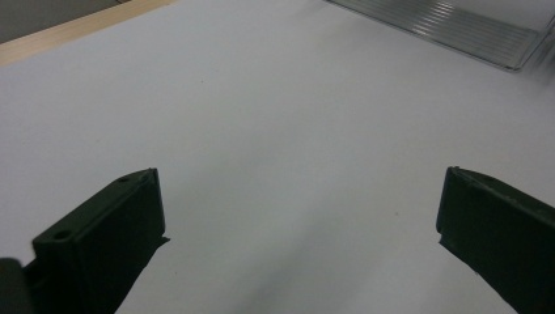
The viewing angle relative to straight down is 38 deg.
